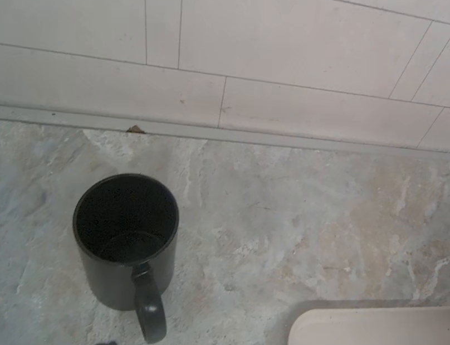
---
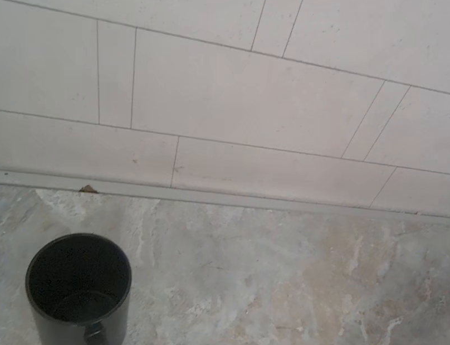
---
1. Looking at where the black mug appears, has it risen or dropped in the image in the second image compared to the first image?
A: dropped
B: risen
A
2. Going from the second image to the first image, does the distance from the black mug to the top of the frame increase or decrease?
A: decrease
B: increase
A
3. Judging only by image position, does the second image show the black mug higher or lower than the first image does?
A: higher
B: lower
B
